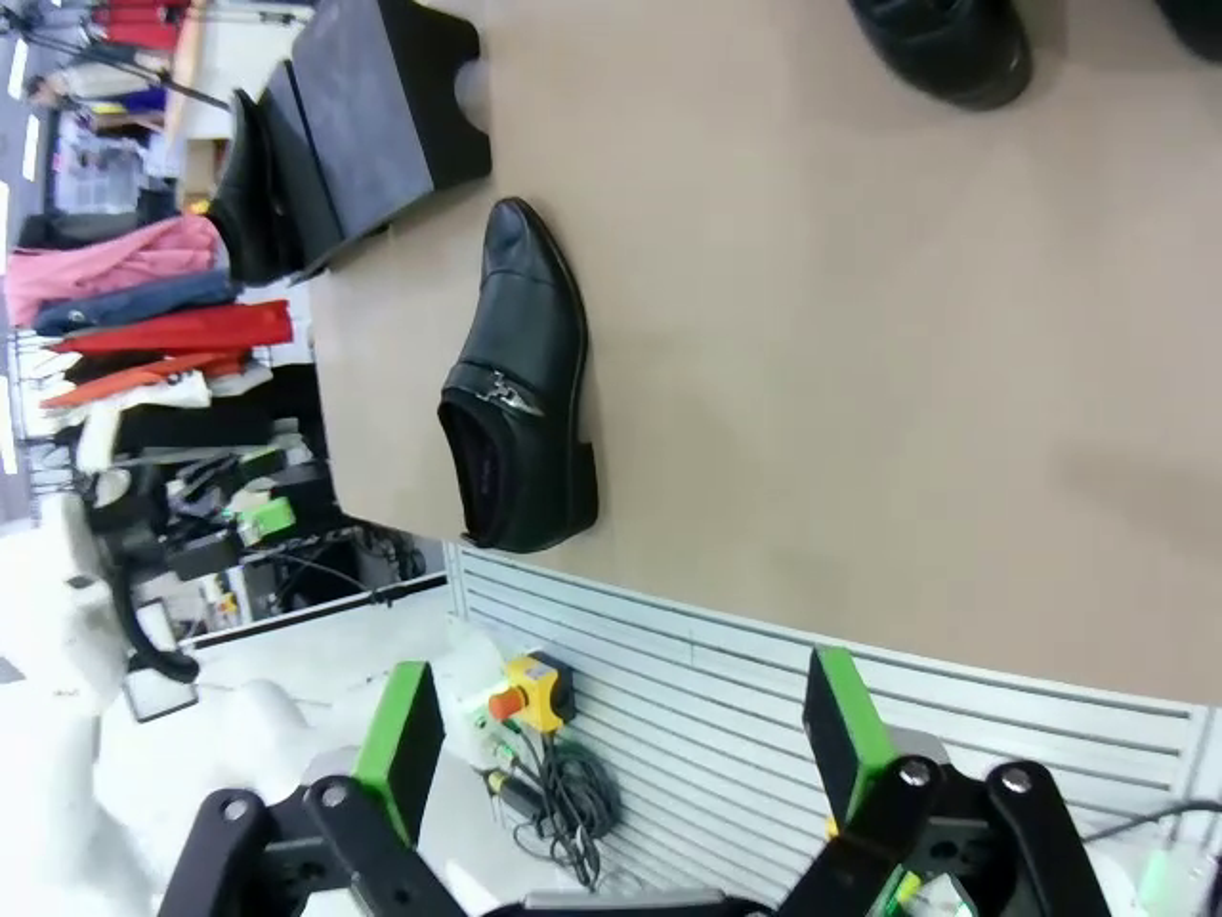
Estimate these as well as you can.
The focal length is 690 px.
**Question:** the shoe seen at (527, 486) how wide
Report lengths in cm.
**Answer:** A gripper closing on the shoe seen at (527, 486) needs an opening of about 10.1 centimetres.

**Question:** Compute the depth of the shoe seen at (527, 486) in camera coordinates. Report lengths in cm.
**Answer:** The camera sees the shoe seen at (527, 486) at a depth of 49.5 centimetres.

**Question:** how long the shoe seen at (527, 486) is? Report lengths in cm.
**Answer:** The estimate for the length of the shoe seen at (527, 486) is 27.3 centimetres.

